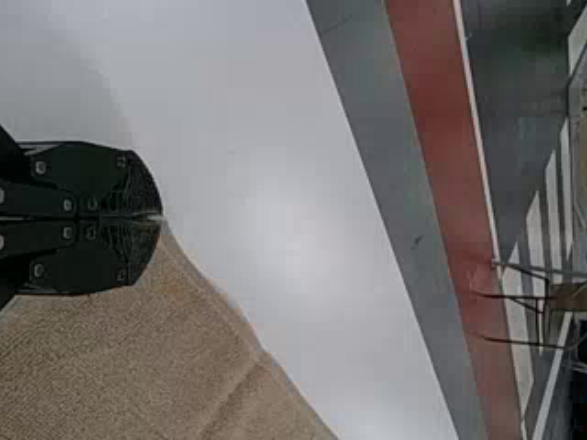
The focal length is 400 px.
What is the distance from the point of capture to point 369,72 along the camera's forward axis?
1.82m

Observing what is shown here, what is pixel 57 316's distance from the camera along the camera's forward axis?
19.4 cm

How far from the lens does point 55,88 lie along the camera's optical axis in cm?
18.6

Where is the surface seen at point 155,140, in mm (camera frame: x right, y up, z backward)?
(-78, 45, -224)

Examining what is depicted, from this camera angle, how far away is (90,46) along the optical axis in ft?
0.64

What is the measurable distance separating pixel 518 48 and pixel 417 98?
207.7 cm

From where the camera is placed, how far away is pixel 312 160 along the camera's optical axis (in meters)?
0.33

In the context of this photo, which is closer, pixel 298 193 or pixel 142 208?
pixel 142 208

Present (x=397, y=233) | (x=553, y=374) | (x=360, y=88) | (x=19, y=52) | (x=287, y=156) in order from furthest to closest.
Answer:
(x=553, y=374) → (x=397, y=233) → (x=360, y=88) → (x=287, y=156) → (x=19, y=52)

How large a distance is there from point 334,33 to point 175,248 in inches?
63.22

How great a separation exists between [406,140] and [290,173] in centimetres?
194.3

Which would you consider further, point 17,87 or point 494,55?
point 494,55

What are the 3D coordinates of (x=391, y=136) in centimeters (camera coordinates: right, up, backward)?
(49.3, 42.0, -199.4)

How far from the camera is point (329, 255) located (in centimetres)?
35.0

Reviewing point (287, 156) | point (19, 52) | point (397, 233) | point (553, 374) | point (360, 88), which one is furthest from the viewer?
point (553, 374)

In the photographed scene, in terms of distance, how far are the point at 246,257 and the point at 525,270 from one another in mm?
3760

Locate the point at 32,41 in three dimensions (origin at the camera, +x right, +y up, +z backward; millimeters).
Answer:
(-118, 81, -177)

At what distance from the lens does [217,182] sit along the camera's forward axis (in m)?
0.26

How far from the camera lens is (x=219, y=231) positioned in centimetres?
26.1

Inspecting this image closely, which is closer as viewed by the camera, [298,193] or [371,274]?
[298,193]

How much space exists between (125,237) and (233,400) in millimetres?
161

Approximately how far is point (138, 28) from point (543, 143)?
17.020 ft

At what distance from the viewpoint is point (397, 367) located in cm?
45.9
